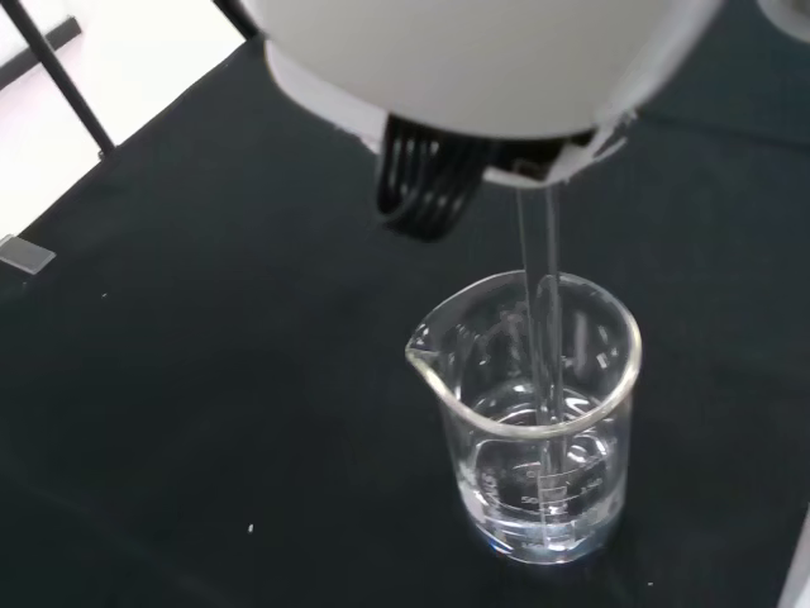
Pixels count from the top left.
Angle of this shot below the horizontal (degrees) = 48
